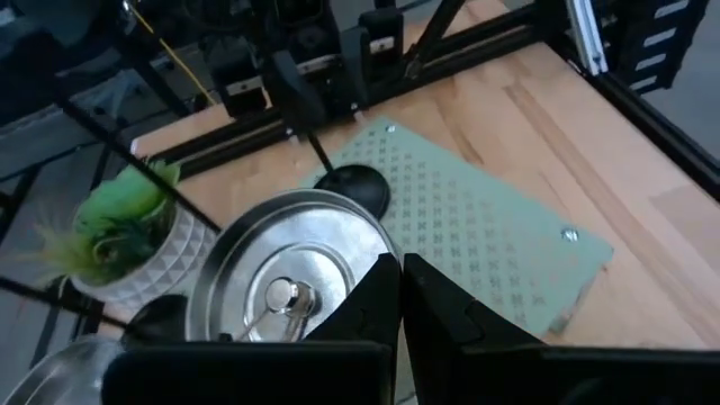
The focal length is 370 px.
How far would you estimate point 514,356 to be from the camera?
0.04m

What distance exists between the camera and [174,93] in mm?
2169

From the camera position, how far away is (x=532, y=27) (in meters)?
0.54

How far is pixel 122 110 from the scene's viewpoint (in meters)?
2.67

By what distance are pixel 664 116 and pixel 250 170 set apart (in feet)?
1.77

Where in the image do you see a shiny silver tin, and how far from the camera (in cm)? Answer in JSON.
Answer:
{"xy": [295, 280], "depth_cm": 13.0}

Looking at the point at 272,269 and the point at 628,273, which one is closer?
the point at 272,269

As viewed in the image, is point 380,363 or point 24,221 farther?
point 24,221

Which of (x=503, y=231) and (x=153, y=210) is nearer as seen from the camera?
(x=503, y=231)

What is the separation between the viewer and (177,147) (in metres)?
0.63

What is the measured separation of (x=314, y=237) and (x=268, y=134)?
48.2 centimetres

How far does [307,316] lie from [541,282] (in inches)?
6.08

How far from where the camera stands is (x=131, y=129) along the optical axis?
246.5 centimetres

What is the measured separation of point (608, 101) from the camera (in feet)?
1.46

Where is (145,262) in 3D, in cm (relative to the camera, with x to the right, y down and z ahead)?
(-20.4, 5.3, 34.0)

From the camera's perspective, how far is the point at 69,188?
7.588ft

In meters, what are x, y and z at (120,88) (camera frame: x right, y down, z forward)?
(-1.851, -0.902, 2.755)

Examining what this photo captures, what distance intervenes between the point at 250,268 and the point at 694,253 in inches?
15.23
